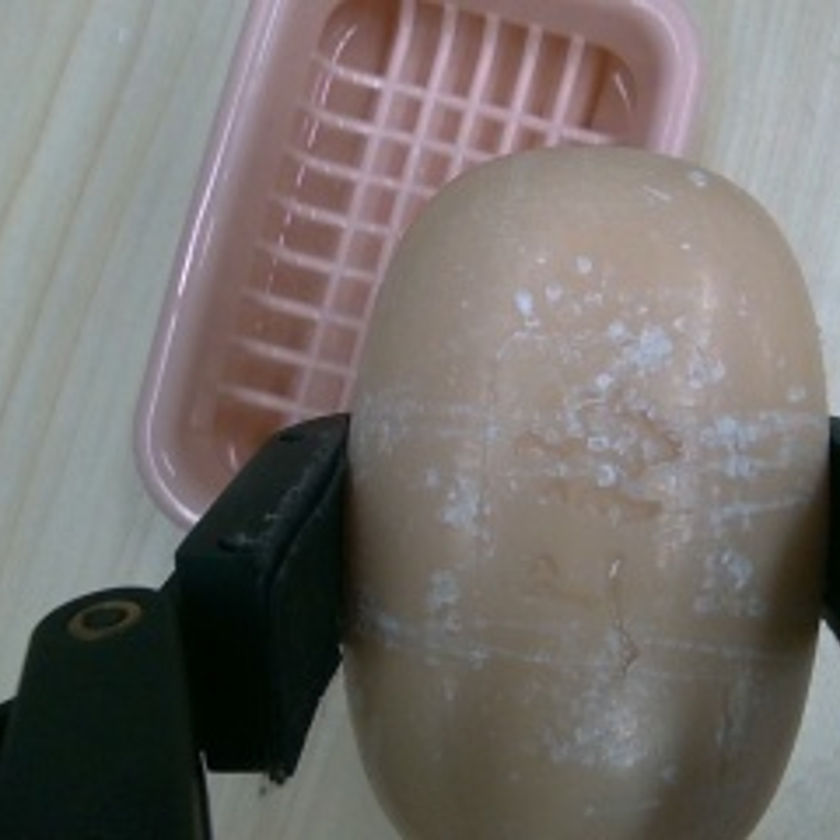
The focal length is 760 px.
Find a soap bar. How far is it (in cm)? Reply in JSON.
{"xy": [586, 509], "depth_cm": 7.4}
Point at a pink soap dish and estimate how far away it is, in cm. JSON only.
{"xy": [390, 92], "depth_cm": 16.1}
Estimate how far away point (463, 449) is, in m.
0.075
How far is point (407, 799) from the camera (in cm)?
7.9
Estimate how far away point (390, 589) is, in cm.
7.8
